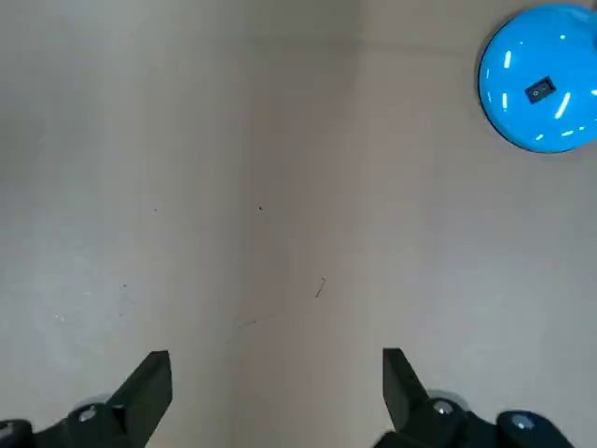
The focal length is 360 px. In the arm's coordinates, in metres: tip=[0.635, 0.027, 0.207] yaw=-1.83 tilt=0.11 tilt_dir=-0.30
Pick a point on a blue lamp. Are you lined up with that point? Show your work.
Blue lamp: at (537, 67)
Going straight down, the gripper lands at: (290, 280)
Error right in the image ≈ 0.225 m
Error up in the image ≈ 0.194 m
Image right, in the arm's axes = (cos(yaw), sin(yaw)) = (cos(-1.83), sin(-1.83)) = (-0.256, -0.967)
Image up, in the arm's axes = (-sin(yaw), cos(yaw)) = (0.967, -0.256)
Move = error right × image right + error up × image up = 0.225 × (-0.256, -0.967) + 0.194 × (0.967, -0.256) = (0.130, -0.267) m
Goal = tip + move = (0.635, 0.027) + (0.130, -0.267) = (0.765, -0.240) m
Distance to move = √(0.130² + (-0.267)²) = 0.297 m
Lined up (within 0.02 m)? 0.297 ≥ 0.02, so no
